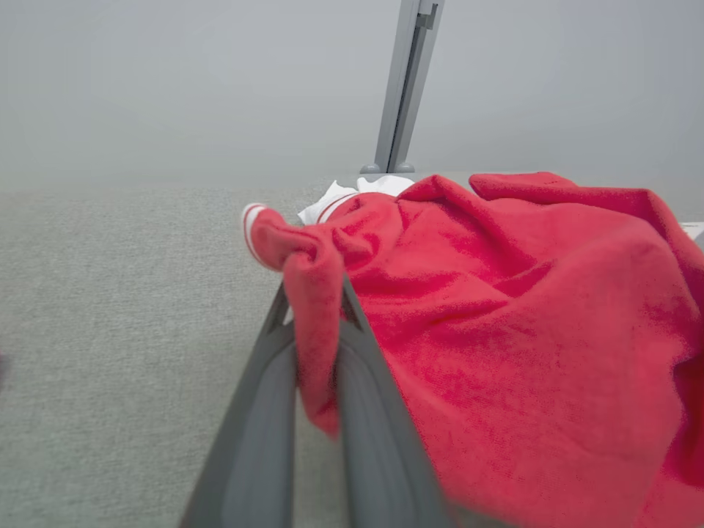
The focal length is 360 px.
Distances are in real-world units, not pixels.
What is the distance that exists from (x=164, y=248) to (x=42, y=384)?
111mm

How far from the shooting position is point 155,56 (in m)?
0.484

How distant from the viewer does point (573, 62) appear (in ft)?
2.110

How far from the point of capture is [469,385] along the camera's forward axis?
11.6 centimetres

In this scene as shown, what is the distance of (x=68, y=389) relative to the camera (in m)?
0.158

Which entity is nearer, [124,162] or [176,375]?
[176,375]

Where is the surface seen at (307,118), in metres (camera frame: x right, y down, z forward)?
(-0.075, -0.246, 0.597)

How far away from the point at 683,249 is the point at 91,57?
656mm

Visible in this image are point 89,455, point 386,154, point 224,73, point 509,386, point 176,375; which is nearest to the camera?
point 509,386

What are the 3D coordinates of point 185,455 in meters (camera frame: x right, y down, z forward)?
(-0.068, 0.079, 0.145)

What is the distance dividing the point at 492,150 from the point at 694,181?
32.7cm

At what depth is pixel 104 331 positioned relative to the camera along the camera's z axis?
0.184 metres

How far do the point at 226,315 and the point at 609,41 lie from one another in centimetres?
79.4

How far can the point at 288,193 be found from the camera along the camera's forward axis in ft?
1.086

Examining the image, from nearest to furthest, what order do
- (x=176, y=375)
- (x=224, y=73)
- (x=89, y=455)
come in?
(x=89, y=455), (x=176, y=375), (x=224, y=73)

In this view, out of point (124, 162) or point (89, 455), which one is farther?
point (124, 162)

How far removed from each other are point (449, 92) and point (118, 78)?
53.0cm

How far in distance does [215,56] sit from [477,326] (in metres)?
0.558

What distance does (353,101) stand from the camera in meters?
0.598

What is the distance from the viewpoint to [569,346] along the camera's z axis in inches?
4.72

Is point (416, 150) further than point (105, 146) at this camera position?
Yes

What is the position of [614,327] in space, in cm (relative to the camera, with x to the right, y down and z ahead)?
(8.7, 2.1, 12.5)

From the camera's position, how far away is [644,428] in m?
0.122
